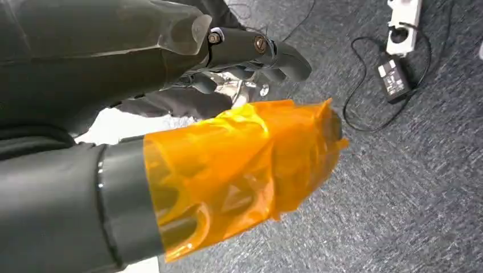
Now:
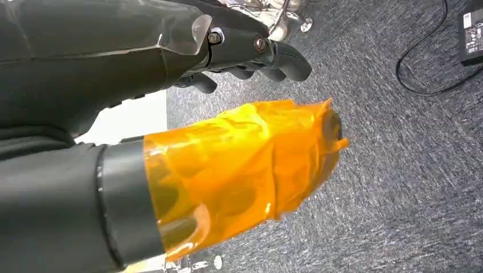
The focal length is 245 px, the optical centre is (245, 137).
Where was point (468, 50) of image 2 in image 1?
[390, 93]
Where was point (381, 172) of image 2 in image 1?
[356, 206]
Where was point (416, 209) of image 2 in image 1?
[395, 235]
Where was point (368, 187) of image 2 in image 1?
[349, 225]
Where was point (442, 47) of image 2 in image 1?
[372, 92]
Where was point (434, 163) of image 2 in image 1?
[396, 189]
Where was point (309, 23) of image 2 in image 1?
[266, 88]
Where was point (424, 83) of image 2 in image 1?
[368, 123]
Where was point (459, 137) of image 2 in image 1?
[407, 162]
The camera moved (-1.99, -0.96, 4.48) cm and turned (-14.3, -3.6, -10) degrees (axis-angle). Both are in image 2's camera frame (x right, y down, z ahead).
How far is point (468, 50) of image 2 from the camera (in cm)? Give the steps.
Match in image 1: (390, 93)
Lens distortion: small
Corrected for the turn = (390, 93) rotated by (14.3, 3.6, 10) degrees = (434, 54)
Shift in x = 434 - 468 = -34 px
Pixels from centre = 434 - 245 = 189 px
Depth = (focal length * move right - pixels from centre * move ahead) / shift = (245 * (-1.99) - 189 * 4.48) / (-34) = (-487.55 - 846.72) / (-34) = -1334.27 / (-34) = 39.2 cm
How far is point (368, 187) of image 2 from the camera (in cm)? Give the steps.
Match in image 1: (349, 225)
Lens distortion: small
Corrected for the turn = (349, 225) rotated by (14.3, 3.6, 10) degrees = (349, 179)
Shift in x = 349 - 368 = -19 px
Pixels from centre = 349 - 245 = 104 px
Depth = (focal length * move right - pixels from centre * move ahead) / shift = (245 * (-1.99) - 104 * 4.48) / (-19) = (-487.55 - 465.92) / (-19) = -953.47 / (-19) = 50.2 cm
